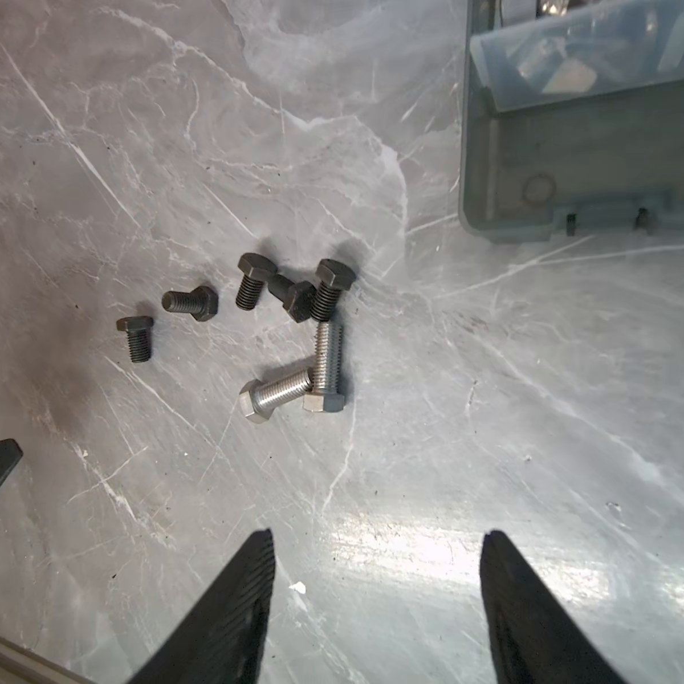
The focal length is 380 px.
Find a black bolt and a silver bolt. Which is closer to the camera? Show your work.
Black bolt: at (135, 326), depth: about 29.9 cm
Silver bolt: at (261, 397), depth: about 24.8 cm
Depths: 24.8 < 29.9
Closer: silver bolt
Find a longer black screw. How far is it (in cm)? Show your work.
Pixel: (337, 276)
Opposite edges: (311, 313), (342, 263)
Apparent size = sqrt((342 - 311)^2 + (313 - 263)^2) = 59 px
Physical size: about 3.4 cm
Distance = focal length * physical size / apparent size = 380 * 3.4 / 59 = 21.9 cm
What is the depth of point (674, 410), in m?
0.17
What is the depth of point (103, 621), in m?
0.35
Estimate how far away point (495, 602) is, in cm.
8.3
